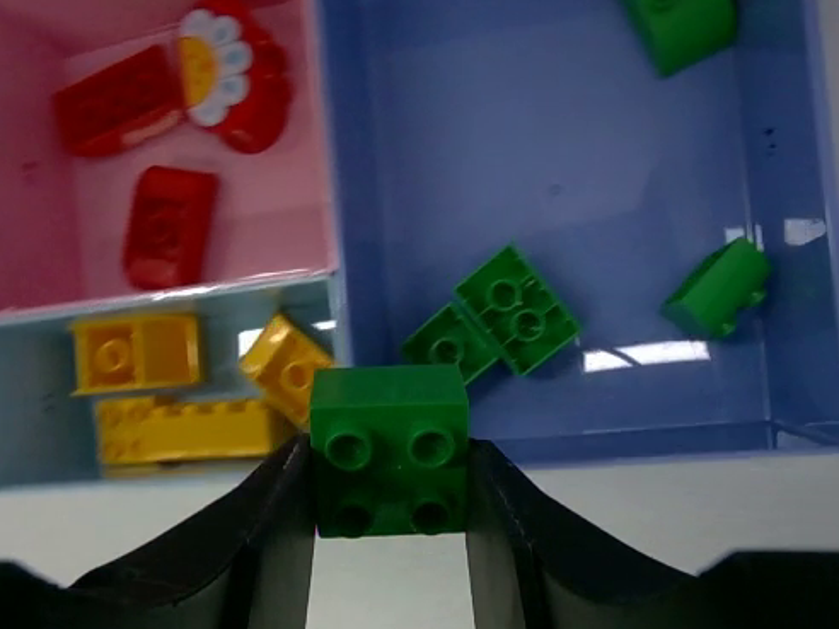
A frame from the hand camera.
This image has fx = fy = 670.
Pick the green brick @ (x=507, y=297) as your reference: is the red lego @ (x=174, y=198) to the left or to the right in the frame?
Left.
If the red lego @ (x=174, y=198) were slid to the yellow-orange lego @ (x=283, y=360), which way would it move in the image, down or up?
Down.
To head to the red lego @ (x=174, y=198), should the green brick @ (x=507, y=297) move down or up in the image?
Up.
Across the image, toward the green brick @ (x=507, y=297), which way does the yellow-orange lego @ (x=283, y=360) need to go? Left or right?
Right.
